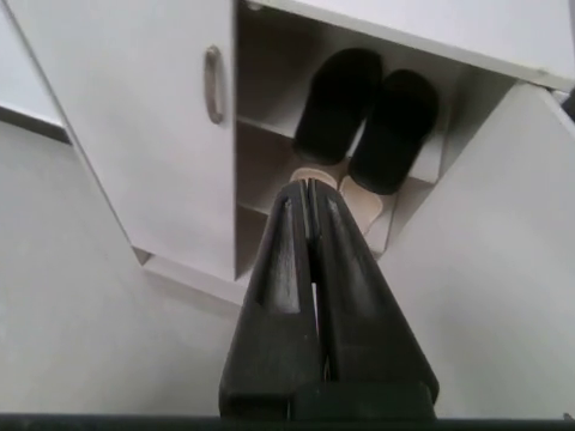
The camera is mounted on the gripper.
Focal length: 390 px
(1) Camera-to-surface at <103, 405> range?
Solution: 82.1 cm.
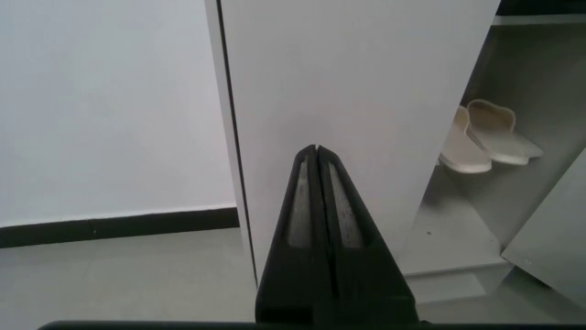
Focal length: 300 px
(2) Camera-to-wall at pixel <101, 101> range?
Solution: 51.4 cm.
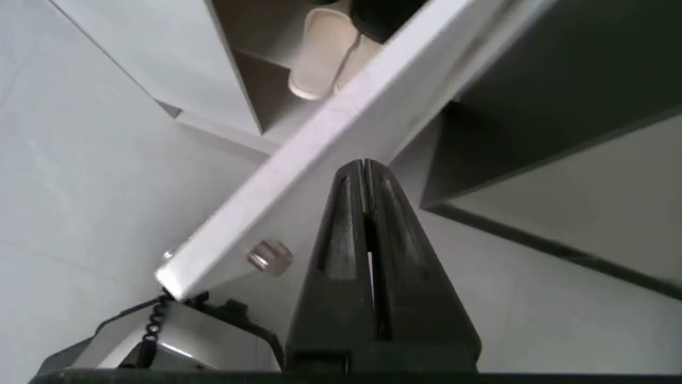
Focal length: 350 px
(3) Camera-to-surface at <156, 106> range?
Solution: 87.2 cm.
